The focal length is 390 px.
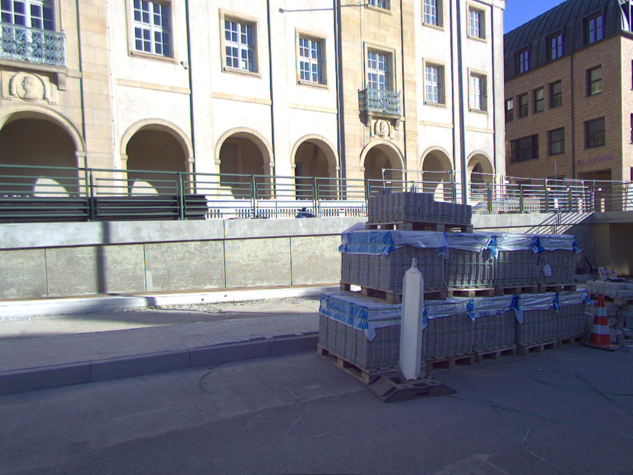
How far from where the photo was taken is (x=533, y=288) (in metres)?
5.46

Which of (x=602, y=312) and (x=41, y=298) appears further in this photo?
(x=41, y=298)

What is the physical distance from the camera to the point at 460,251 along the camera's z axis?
492 centimetres

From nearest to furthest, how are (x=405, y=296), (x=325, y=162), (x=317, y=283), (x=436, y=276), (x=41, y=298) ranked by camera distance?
(x=405, y=296) → (x=436, y=276) → (x=41, y=298) → (x=317, y=283) → (x=325, y=162)

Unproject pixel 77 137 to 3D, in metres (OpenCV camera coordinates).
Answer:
(-7.91, -3.18, 13.09)

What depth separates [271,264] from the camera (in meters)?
11.4

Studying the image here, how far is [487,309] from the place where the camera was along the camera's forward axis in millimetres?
5023

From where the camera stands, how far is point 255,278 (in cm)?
1115

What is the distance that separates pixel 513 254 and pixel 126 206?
859cm

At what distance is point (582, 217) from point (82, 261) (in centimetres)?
2060

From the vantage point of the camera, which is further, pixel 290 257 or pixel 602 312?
pixel 290 257

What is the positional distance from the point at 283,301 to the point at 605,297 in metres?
6.65

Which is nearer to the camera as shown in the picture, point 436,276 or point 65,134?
point 436,276

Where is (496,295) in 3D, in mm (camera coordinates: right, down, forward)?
(2387, 737, 5120)

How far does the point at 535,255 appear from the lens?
5.45 metres

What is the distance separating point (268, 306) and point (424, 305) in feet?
17.5

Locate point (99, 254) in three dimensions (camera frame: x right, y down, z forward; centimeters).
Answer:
(-508, 39, 924)

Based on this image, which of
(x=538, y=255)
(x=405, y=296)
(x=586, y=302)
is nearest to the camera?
(x=405, y=296)

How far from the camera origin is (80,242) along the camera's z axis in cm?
904

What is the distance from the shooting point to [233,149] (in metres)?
18.9

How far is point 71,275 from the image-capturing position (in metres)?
8.96

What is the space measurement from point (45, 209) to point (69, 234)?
28.2 inches

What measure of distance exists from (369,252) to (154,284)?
7.04 m
